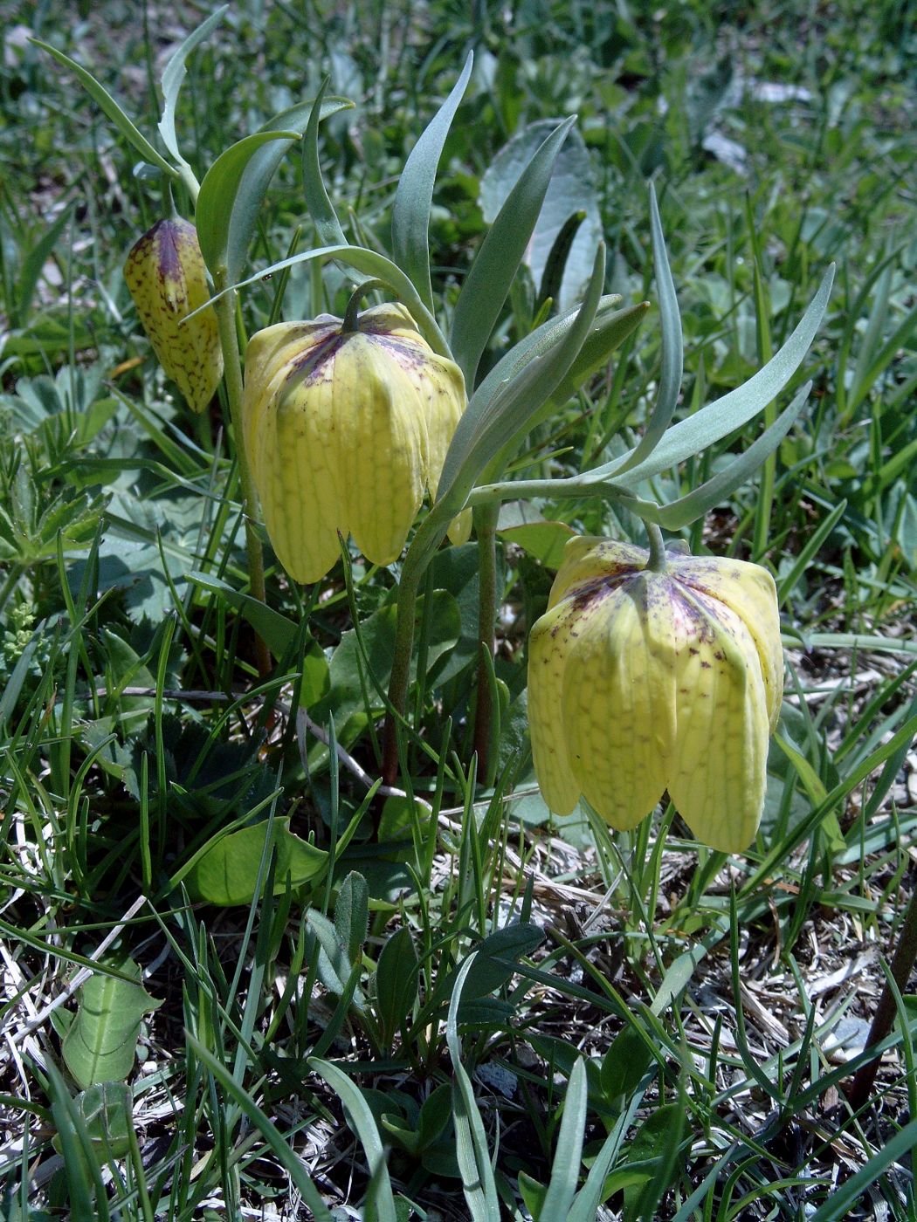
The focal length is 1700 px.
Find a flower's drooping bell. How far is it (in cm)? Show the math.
Position in the image: (656, 689)
Endpoints: (623, 545), (706, 843)
Size in the image = √((706 − 623)² + (843 − 545)²) = 309 px
True size ≈ 4.1 cm
Distance from the camera = focal length × true size / size in the image = 1700 × 4.1 / 309 = 22.6 cm
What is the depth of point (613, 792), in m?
0.226
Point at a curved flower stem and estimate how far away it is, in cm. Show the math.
Position in the image: (244, 470)
Endpoints: (217, 277), (265, 672)
Size in the image = √((265 − 217)² + (672 − 277)²) = 398 px
True size ≈ 6.6 cm
Distance from the camera = focal length × true size / size in the image = 1700 × 6.6 / 398 = 28.2 cm
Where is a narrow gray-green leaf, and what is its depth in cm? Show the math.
Position in the image: (666, 344)
Endpoints: (642, 461), (651, 185)
Size in the image = √((651 − 642)² + (461 − 185)²) = 276 px
True size ≈ 3.7 cm
Distance from the camera = focal length × true size / size in the image = 1700 × 3.7 / 276 = 22.8 cm
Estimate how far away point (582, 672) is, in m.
0.223
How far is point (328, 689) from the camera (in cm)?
28.9
